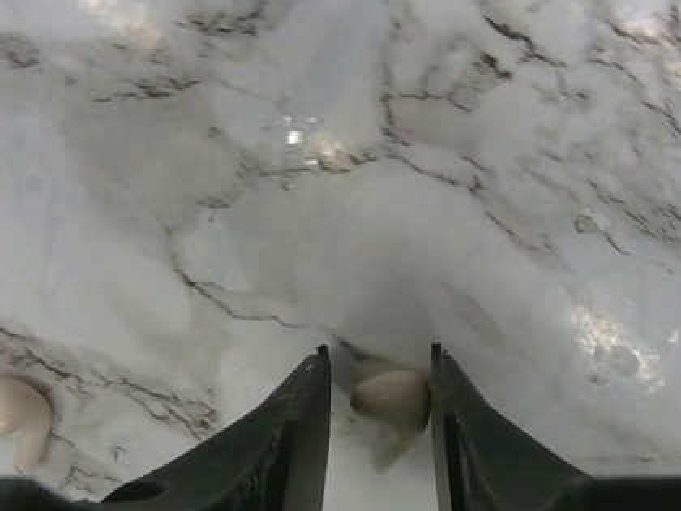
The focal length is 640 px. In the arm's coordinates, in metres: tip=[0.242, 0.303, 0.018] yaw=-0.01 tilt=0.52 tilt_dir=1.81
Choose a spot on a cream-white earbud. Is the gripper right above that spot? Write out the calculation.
Cream-white earbud: pixel (393, 399)
Spot straight below the gripper: (383, 361)
Error right in the image ~ 0.003 m
Error up in the image ~ -0.008 m
Image right, in the arm's axes = (cos(yaw), sin(yaw)) = (cos(-0.01), sin(-0.01)) = (1.000, -0.010)
Image up, in the arm's axes = (-sin(yaw), cos(yaw)) = (0.010, 1.000)
Move = error right * image right + error up * image up = 0.003 * (1.000, -0.010) + (-0.008) * (0.010, 1.000) = (0.003, -0.008) m
Target = tip + move = (0.242, 0.303) + (0.003, -0.008) = (0.245, 0.295) m
Length of the move = sqrt(0.003**2 + (-0.008)**2) = 0.009 m
Lined up (within 0.02 m)? 0.009 < 0.02, so yes
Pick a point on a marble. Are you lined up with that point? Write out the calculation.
Marble: pixel (584, 140)
Spot straight below the gripper: (383, 361)
Error right in the image ~ 0.042 m
Error up in the image ~ 0.052 m
Image right, in the arm's axes = (cos(yaw), sin(yaw)) = (cos(-0.01), sin(-0.01)) = (1.000, -0.010)
Image up, in the arm's axes = (-sin(yaw), cos(yaw)) = (0.010, 1.000)
Move = error right * image right + error up * image up = 0.042 * (1.000, -0.010) + 0.052 * (0.010, 1.000) = (0.043, 0.052) m
Target = tip + move = (0.242, 0.303) + (0.043, 0.052) = (0.285, 0.355) m
Length of the move = sqrt(0.043**2 + 0.052**2) = 0.067 m
Lined up (within 0.02 m)? 0.067 >= 0.02, so no
